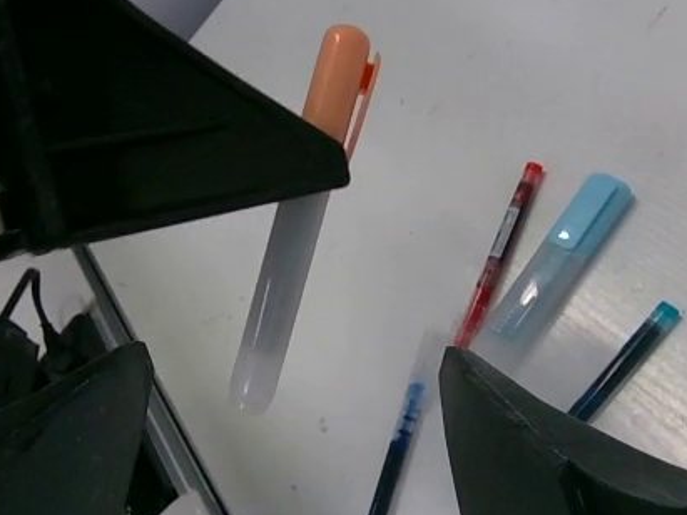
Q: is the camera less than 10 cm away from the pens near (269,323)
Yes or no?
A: no
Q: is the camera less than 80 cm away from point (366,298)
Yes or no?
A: yes
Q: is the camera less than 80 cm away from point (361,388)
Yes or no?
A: yes
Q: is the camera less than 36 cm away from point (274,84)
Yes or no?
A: no
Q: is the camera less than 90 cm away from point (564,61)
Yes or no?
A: yes
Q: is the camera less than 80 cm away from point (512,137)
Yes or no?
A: yes
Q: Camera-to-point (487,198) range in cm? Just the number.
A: 38.2
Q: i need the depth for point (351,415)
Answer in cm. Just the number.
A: 37.6
